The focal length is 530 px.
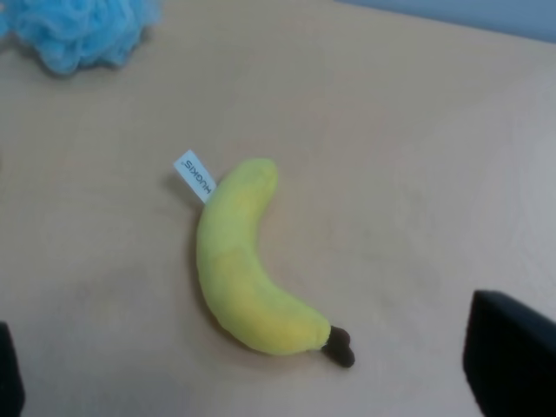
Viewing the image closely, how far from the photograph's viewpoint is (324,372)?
0.352 m

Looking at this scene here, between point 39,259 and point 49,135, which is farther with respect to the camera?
point 49,135

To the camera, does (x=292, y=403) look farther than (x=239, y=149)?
No

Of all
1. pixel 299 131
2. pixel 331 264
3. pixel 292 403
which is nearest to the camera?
pixel 292 403

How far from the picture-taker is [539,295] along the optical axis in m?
0.394

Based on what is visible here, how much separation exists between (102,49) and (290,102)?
0.557ft

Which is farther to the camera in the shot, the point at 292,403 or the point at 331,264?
the point at 331,264

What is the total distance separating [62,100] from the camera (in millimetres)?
477

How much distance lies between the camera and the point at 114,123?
46.5cm

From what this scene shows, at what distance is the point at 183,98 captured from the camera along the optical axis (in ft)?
1.597

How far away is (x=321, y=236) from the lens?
41.1 centimetres

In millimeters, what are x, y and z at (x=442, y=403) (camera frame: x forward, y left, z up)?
(347, -103, -119)

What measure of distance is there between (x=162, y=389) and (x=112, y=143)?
0.216 metres

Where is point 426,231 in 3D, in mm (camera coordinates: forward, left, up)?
(419, -112, -9)

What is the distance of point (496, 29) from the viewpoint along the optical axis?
0.570 metres

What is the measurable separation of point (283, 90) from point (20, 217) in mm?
249

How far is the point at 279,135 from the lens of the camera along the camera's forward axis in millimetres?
467

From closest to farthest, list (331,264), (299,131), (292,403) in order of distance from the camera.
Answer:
(292,403) < (331,264) < (299,131)

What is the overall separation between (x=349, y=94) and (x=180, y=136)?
0.162m

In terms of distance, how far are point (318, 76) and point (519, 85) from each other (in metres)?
0.193

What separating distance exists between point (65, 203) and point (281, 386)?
217mm

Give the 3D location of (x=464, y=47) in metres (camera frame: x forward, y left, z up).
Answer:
(0.542, -0.183, 0.174)

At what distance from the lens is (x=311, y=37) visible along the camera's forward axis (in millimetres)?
542
